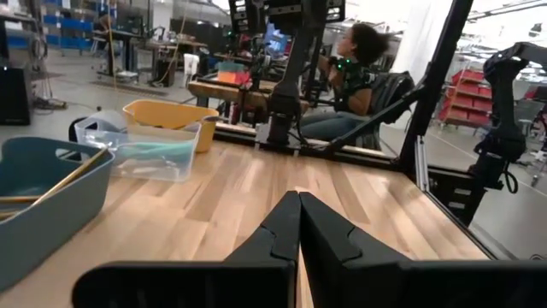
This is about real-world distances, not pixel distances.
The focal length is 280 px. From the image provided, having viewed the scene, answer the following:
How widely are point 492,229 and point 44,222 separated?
3.117 m

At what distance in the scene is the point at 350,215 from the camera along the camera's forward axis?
19.70 inches

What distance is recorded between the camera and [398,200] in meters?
0.596

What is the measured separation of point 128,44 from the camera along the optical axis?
5.075 metres

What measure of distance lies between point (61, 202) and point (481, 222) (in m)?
3.164

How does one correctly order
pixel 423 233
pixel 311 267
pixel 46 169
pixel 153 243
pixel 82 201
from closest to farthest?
pixel 311 267, pixel 82 201, pixel 153 243, pixel 46 169, pixel 423 233

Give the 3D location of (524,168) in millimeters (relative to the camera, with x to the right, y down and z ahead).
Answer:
(3959, 203, 4348)

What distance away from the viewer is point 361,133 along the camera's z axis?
74.2cm

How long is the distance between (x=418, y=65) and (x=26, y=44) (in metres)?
6.165

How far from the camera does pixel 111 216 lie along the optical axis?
381 mm

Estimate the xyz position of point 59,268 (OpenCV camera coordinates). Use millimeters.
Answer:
(-226, 117, 286)

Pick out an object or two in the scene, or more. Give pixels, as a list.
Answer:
- person (347, 81)

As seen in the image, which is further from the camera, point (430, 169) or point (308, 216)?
point (430, 169)

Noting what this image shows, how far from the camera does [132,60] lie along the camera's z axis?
516.5 cm

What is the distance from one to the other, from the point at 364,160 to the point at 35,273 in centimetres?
70.3

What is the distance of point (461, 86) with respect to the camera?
5.624 metres

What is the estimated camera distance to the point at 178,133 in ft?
1.997
